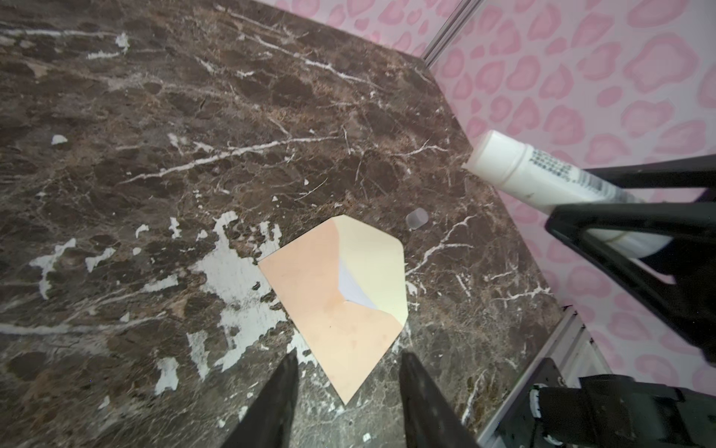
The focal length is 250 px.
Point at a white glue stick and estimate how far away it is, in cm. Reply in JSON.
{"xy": [533, 176], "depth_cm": 12.3}
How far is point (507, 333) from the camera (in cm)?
42.3
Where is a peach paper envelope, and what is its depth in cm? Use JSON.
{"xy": [334, 274], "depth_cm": 29.9}
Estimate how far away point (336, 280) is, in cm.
29.8
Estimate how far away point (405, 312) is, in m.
0.329
